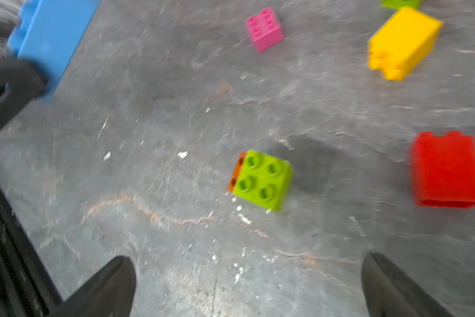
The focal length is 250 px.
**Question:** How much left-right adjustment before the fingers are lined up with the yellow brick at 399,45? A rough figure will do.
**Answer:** 12 cm right

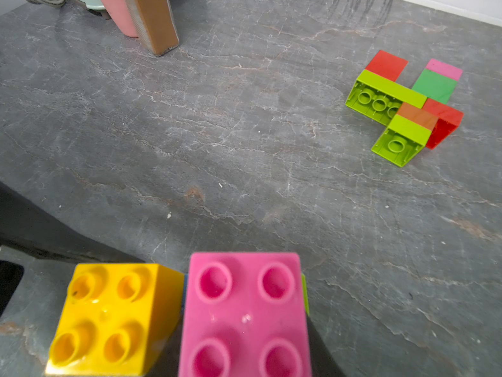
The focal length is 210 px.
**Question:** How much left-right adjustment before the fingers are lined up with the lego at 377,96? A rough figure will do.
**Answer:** 14 cm right

